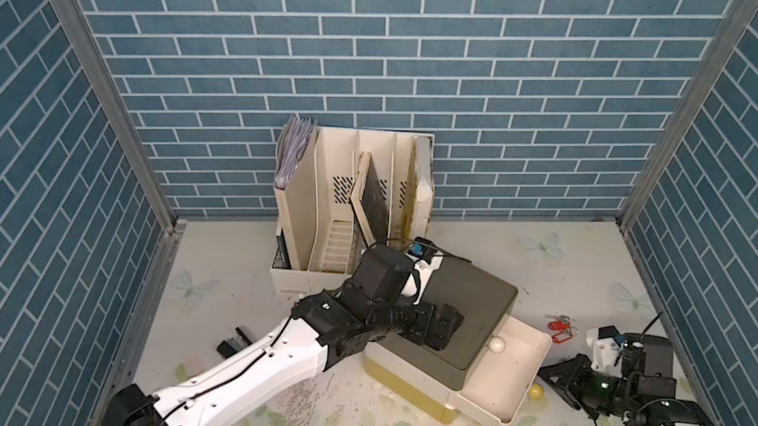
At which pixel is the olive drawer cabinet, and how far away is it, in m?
(432, 380), 0.798 m
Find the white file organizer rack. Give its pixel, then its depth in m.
(350, 193), 0.992 m
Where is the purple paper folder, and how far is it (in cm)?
(288, 160), 90.8 cm
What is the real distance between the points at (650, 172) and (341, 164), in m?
0.727
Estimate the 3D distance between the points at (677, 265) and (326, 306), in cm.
88.6
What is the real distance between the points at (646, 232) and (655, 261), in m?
0.083
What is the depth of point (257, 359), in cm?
50.1
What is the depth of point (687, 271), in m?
1.037
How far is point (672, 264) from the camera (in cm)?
109.3
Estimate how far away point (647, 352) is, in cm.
65.4
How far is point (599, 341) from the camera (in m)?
0.801
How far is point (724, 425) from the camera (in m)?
0.938
